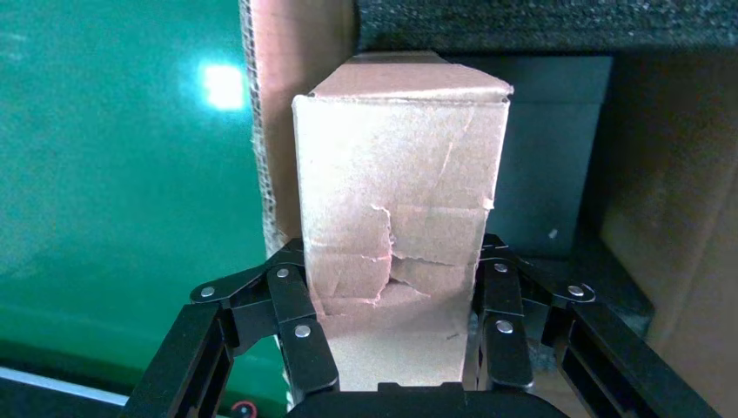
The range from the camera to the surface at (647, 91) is thirty-six centimetres.
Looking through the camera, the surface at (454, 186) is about eleven centimetres away.
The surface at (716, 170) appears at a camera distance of twenty-eight centimetres.
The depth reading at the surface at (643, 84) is thirty-six centimetres.
